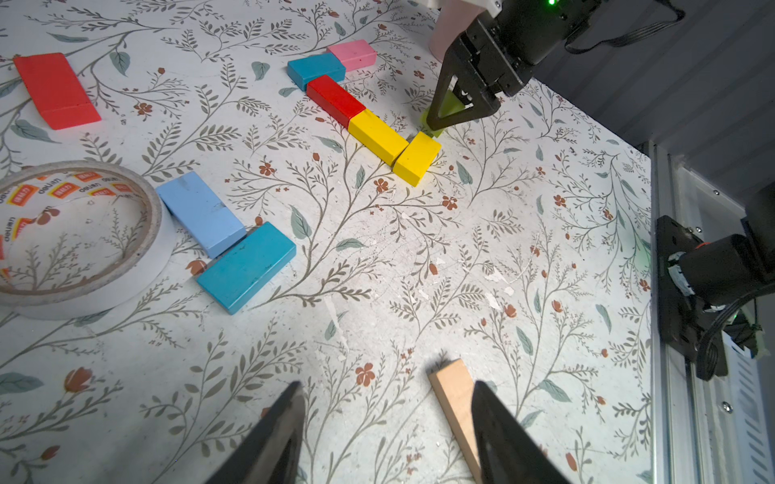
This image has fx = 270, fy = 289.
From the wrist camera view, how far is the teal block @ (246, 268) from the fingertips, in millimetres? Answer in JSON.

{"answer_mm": 135}

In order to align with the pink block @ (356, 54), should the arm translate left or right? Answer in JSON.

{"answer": "left"}

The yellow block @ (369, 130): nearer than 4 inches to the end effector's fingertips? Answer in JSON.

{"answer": false}

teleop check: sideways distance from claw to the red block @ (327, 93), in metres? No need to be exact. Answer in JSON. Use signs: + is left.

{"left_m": 0.06}

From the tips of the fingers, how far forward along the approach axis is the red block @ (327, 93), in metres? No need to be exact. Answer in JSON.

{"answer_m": 0.26}

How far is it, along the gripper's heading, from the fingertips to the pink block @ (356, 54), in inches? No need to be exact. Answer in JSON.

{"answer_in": 13}

